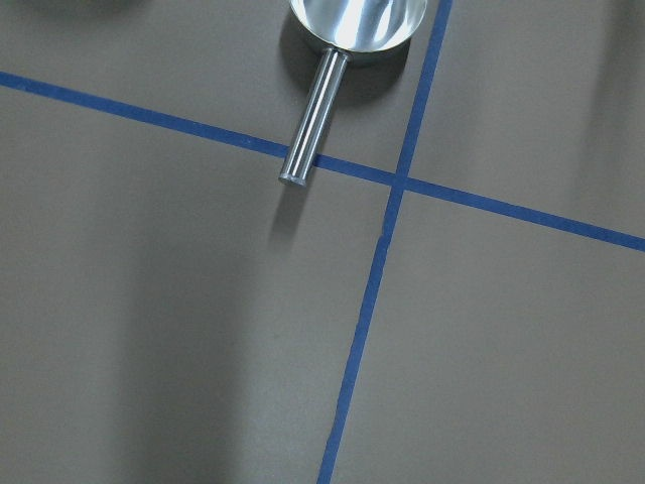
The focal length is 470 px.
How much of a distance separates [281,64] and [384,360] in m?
0.239

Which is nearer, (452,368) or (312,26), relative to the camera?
(312,26)

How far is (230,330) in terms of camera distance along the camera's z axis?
0.352 m

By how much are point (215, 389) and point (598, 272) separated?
311 millimetres

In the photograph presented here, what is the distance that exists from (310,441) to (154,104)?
28.0 cm

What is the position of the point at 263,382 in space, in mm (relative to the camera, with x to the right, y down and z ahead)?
(-46, 108, 353)

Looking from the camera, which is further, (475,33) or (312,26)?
(475,33)

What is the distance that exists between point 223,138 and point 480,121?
19.8 cm

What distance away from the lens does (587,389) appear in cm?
36.7

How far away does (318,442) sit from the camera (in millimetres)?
355

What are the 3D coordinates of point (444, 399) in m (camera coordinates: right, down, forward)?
(0.094, 0.123, 0.361)

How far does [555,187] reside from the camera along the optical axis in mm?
365

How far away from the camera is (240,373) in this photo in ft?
1.155

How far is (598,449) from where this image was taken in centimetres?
36.7

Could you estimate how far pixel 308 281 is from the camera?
1.164 feet

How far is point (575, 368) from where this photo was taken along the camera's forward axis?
36.6cm

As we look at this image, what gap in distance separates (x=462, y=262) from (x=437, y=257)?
0.019m

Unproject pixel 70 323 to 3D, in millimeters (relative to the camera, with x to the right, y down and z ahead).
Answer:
(-188, 61, 345)

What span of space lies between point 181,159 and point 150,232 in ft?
0.194

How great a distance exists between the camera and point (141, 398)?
13.70 inches
